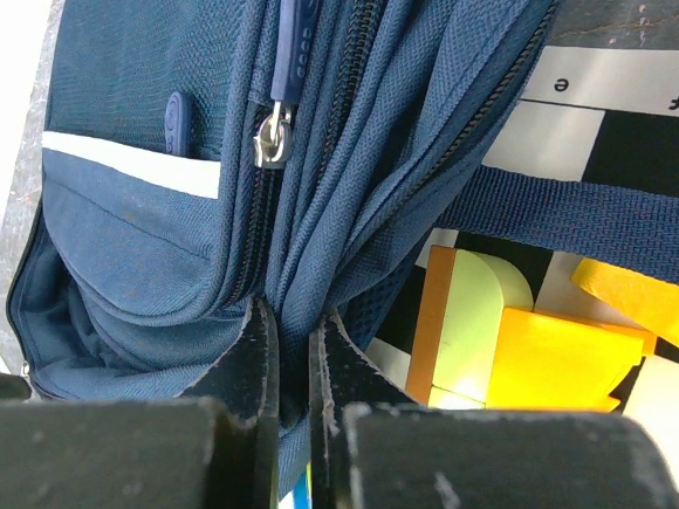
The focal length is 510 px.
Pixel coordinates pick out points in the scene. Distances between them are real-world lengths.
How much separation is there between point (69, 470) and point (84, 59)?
0.269 meters

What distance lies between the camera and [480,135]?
0.118 metres

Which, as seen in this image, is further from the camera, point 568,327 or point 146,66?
point 146,66

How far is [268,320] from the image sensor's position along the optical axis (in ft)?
0.391

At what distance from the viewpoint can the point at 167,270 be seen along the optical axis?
0.166 meters

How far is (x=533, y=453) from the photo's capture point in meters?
0.033

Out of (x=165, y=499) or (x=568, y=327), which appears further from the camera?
(x=568, y=327)

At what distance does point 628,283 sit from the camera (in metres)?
0.170

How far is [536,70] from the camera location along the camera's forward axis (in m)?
0.197

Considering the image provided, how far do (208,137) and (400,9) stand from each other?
0.077 m

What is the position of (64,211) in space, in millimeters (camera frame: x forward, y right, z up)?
(246, -139, 22)

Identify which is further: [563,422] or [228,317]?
[228,317]

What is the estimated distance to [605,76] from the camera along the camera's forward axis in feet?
0.598

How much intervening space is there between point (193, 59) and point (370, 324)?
4.24 inches

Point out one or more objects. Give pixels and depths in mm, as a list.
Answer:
- bag strap (629, 232): 171 mm

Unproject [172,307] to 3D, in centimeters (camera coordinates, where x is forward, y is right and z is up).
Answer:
(15.3, -5.2, -1.6)

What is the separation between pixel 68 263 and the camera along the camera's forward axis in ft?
0.745
